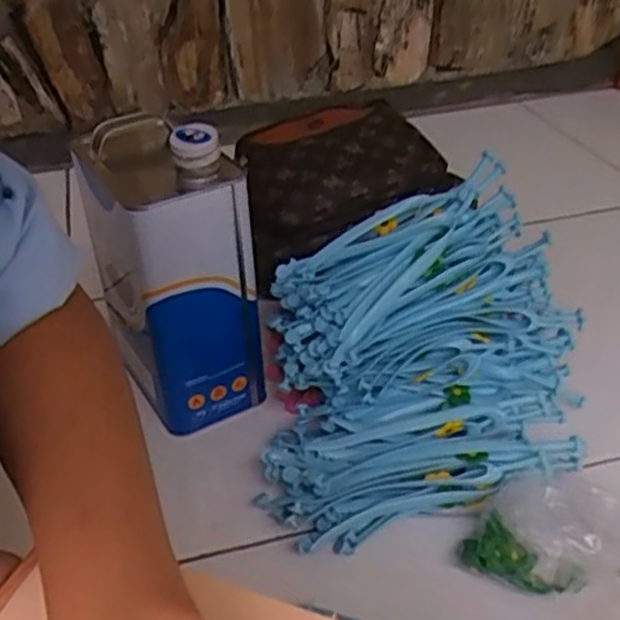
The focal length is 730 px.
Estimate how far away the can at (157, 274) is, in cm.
67.8
